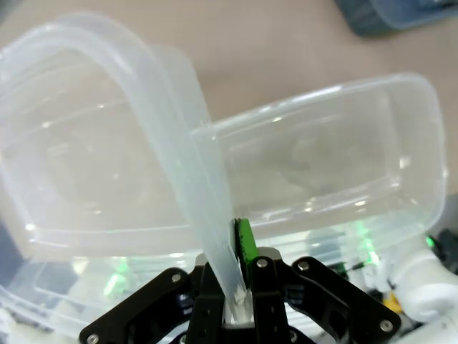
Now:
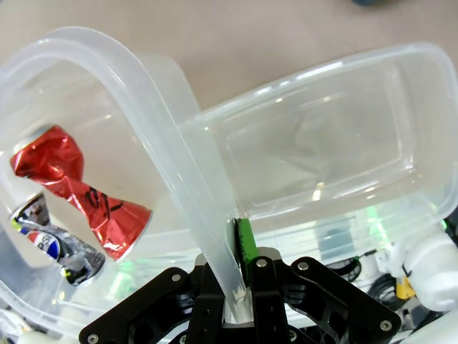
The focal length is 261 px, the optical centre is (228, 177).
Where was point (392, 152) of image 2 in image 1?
[380, 171]
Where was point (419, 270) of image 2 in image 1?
[404, 283]
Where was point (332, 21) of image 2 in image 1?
[332, 50]
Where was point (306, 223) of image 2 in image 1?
[298, 233]
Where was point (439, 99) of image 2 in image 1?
[427, 123]
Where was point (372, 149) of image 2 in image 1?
[362, 167]
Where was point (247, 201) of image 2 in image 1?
[245, 209]
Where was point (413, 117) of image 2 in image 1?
[401, 140]
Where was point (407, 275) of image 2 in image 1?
[392, 288]
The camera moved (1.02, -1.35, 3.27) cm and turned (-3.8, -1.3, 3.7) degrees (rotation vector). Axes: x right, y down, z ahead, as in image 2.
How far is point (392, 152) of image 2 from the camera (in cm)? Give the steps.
In image 1: (380, 171)
Lens distortion: too large to triangulate
Estimated depth ≈ 31.3 cm
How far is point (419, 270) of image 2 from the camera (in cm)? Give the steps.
In image 1: (404, 283)
Lens distortion: too large to triangulate
Estimated depth ≈ 32.7 cm
